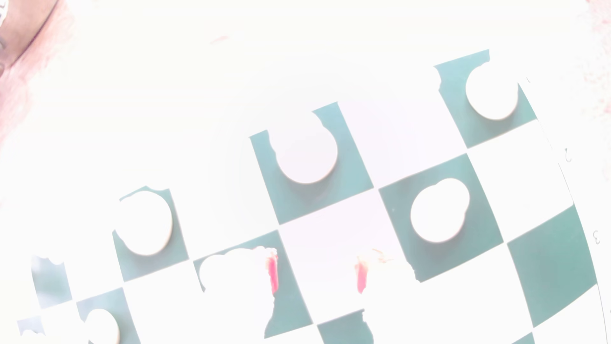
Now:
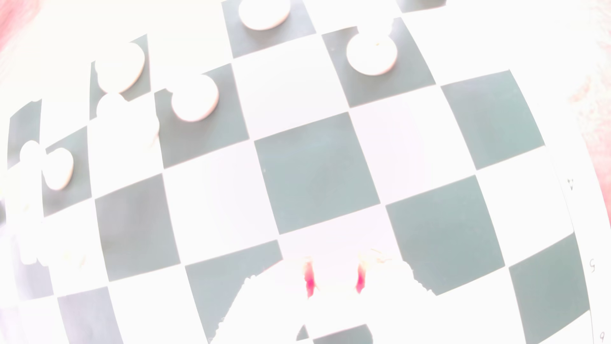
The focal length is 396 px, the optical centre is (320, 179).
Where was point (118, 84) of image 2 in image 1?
[149, 249]
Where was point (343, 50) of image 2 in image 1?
[405, 211]
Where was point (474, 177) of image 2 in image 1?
[530, 334]
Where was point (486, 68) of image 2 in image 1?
[552, 210]
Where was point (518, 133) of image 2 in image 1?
[574, 279]
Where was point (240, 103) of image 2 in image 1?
[296, 283]
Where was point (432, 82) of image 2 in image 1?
[500, 241]
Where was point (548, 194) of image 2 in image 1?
[592, 329]
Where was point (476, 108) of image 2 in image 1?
[540, 262]
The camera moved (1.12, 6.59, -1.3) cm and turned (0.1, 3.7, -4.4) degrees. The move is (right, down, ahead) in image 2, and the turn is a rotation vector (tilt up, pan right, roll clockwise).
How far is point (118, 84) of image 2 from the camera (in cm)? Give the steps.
Match in image 1: (149, 249)
Lens distortion: too large to triangulate
Depth ≈ 15.2 cm
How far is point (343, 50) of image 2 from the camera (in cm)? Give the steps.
Match in image 1: (405, 211)
Lens distortion: too large to triangulate
Depth ≈ 15.2 cm
